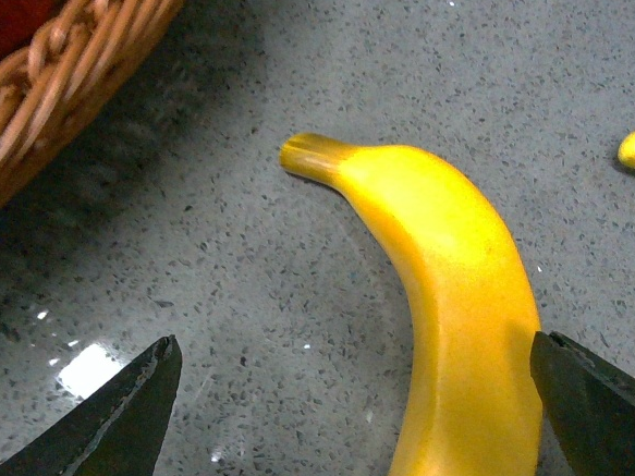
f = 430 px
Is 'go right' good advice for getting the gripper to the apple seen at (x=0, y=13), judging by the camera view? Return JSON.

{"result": "no"}

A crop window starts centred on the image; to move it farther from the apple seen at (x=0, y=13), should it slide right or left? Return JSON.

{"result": "right"}

